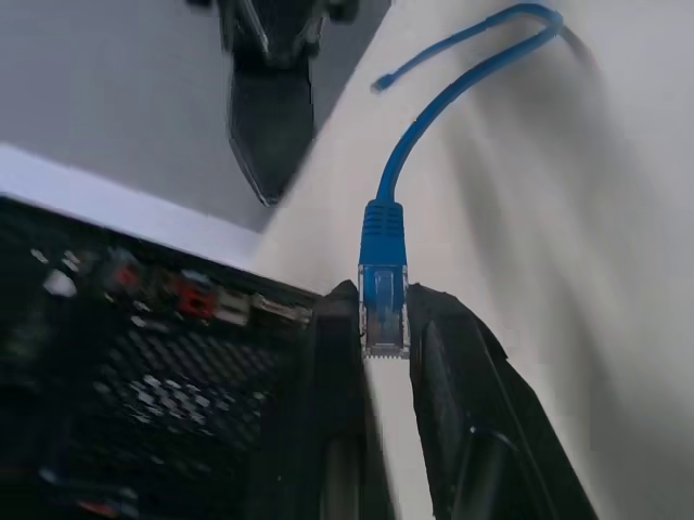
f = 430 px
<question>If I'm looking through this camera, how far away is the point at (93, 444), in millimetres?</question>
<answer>193 millimetres</answer>
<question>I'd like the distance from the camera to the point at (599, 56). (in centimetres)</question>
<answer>17.6 centimetres</answer>
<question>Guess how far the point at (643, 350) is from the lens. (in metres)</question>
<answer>0.130 metres</answer>
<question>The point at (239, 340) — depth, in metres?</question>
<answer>0.267 metres</answer>
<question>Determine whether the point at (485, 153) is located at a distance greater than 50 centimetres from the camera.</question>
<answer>no</answer>
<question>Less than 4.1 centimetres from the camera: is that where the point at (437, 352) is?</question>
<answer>no</answer>
